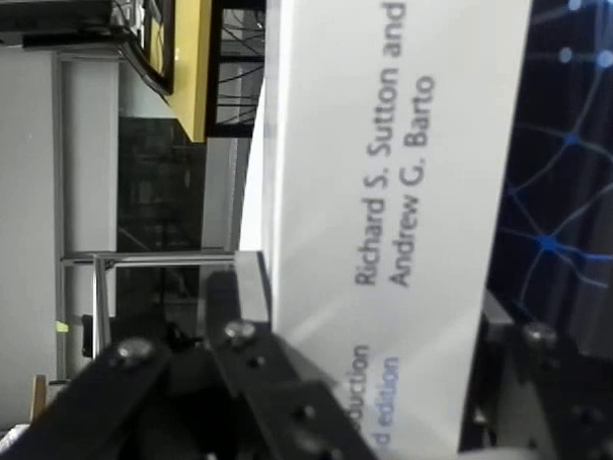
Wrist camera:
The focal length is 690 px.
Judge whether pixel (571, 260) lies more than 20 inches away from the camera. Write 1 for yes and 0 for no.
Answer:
0
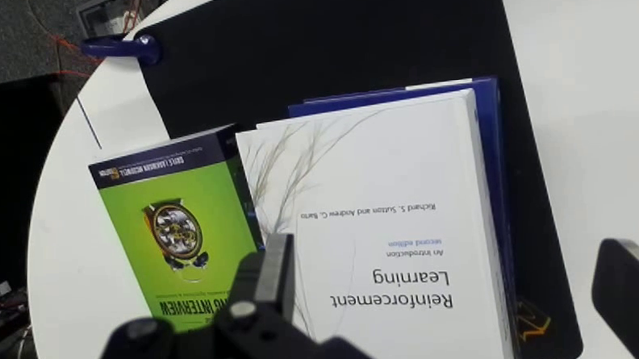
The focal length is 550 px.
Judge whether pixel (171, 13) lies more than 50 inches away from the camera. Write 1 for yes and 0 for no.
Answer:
0
